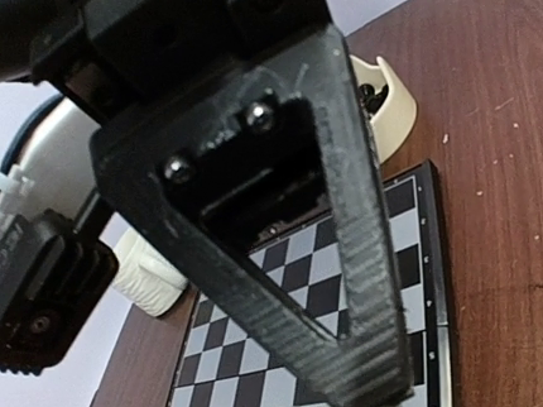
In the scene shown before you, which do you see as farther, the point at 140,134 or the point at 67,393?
the point at 67,393

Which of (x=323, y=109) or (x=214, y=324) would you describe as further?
(x=214, y=324)

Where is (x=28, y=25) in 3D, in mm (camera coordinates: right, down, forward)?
(-83, -59, 120)

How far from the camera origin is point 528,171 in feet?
0.805

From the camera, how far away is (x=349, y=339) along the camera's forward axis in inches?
3.02

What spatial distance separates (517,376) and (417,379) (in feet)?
0.175

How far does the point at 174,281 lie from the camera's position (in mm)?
477

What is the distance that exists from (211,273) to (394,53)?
489 mm

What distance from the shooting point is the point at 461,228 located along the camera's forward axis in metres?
0.262

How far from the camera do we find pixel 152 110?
96mm

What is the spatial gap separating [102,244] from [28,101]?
67.4cm

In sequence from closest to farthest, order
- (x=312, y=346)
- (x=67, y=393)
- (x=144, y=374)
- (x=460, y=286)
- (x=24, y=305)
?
(x=312, y=346), (x=24, y=305), (x=460, y=286), (x=144, y=374), (x=67, y=393)

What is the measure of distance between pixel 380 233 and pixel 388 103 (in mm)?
304

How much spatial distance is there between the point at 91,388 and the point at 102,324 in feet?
0.341

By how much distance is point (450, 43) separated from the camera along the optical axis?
0.414 m

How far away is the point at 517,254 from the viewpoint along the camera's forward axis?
8.56 inches

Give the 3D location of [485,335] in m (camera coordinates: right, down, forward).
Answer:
(0.116, 0.072, 0.204)

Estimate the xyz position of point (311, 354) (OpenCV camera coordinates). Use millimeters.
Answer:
(7, 29, 78)

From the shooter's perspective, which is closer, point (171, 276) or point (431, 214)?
point (431, 214)

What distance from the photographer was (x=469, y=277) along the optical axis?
0.236m

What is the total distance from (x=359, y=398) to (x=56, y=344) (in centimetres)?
10.5

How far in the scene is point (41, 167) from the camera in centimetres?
12.0

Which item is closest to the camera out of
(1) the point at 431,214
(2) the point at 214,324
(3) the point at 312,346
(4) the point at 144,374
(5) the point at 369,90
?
(3) the point at 312,346
